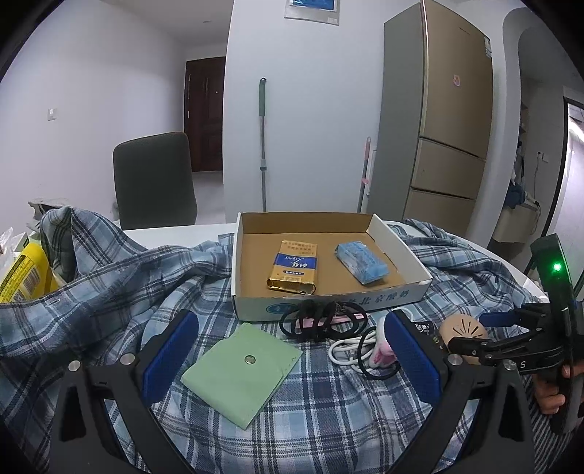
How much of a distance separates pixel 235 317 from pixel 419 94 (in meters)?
1.131

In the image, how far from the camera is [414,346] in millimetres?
76

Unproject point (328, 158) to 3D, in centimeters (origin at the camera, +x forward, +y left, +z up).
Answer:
(130.9, -22.7, 54.7)

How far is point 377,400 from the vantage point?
0.478 feet

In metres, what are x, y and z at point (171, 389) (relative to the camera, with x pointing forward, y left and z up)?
(0.137, 0.099, -0.118)

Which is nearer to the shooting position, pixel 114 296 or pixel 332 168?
pixel 114 296

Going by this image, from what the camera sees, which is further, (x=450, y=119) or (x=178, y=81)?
(x=178, y=81)

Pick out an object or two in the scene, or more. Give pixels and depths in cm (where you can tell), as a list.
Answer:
- cardboard tray (328,273): 30.5 cm
- yellow packet (22,274)

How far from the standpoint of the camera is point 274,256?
1.073 ft

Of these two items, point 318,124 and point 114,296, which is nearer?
point 114,296

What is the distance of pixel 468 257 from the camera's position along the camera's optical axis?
0.986 ft

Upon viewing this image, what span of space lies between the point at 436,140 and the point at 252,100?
1.008 metres

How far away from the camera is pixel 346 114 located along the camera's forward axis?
1169 millimetres

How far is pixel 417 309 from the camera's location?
25.5cm

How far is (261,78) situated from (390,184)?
0.965m

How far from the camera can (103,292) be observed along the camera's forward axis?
6.24 inches

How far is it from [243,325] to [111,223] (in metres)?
0.200

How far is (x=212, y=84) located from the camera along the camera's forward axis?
2.894 metres
